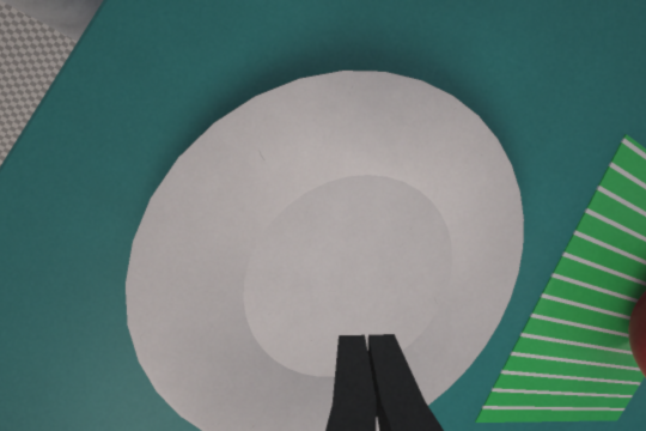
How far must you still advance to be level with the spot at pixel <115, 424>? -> Approximately 52 millimetres.
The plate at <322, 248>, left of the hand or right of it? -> Left, no doubt.
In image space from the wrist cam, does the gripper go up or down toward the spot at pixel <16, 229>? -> Up in the wrist-cam view.
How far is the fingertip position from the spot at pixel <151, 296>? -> Roughly 109 millimetres.
